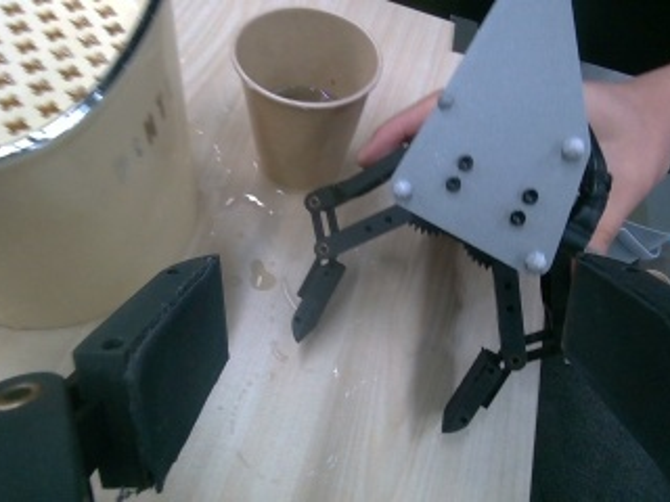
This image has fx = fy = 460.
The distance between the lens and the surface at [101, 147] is 14.5 cm.
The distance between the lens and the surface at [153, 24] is 14.9 cm.
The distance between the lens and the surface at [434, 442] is 22.2 cm.
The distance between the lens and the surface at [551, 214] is 13.0 cm.
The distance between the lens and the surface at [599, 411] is 29.3 cm.
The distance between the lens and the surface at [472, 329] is 25.3 cm.
